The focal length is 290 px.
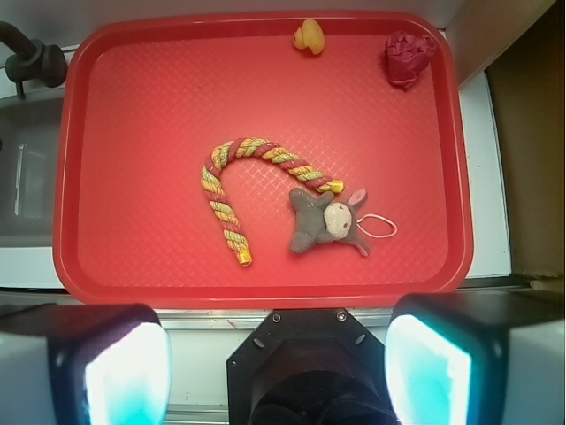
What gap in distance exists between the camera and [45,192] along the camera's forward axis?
29.7 cm

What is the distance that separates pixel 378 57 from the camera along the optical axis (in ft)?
1.013

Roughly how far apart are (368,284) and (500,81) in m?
0.266

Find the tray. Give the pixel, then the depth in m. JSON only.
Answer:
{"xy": [133, 134], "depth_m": 0.300}

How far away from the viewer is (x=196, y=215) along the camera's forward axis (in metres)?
0.289

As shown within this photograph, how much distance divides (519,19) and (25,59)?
466 mm

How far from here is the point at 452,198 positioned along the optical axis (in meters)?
0.282

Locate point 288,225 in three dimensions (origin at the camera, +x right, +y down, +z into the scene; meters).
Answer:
(0.019, 0.008, 0.286)

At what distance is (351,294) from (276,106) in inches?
7.93

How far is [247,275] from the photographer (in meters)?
0.282

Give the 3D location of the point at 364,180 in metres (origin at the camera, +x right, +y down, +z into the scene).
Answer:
(0.096, -0.037, 0.291)

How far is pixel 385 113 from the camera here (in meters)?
0.300

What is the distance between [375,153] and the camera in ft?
0.966

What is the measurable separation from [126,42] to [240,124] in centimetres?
16.3

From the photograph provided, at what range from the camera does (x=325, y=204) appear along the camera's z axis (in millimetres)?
265
